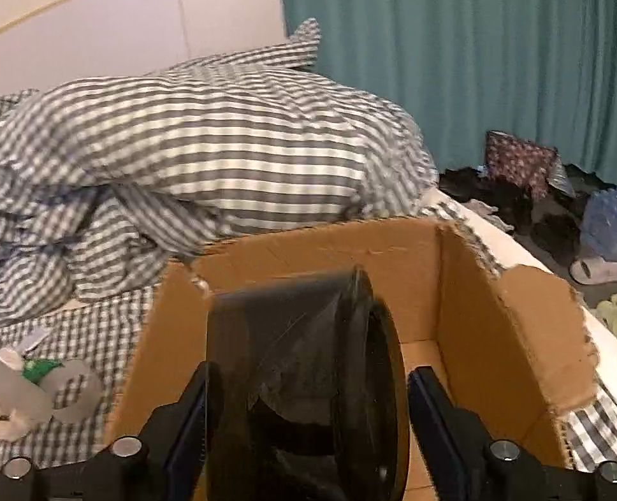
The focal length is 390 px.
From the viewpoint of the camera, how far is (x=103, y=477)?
0.060 m

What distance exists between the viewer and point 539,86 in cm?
162.2

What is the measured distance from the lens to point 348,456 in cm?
8.1

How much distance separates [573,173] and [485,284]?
214.1 centimetres

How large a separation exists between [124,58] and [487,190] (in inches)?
61.55

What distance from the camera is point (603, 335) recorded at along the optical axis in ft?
1.088

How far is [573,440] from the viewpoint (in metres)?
0.253

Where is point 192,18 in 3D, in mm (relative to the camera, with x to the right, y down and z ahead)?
(-387, -773, 1109)

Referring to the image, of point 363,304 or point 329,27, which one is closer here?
point 363,304

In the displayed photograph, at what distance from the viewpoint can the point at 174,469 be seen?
0.069 metres

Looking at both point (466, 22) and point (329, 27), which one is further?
point (466, 22)

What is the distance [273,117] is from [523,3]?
172.9 cm

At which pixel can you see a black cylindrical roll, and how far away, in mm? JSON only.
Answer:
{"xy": [310, 408], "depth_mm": 85}

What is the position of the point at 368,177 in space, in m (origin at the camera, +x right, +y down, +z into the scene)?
(0.060, -0.073, 0.387)

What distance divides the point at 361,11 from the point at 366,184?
1221 mm

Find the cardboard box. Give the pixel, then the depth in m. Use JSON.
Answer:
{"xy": [502, 327], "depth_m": 0.222}

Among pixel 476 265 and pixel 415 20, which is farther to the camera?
pixel 415 20

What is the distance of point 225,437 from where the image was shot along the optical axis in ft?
0.294

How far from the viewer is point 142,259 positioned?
53.3 cm
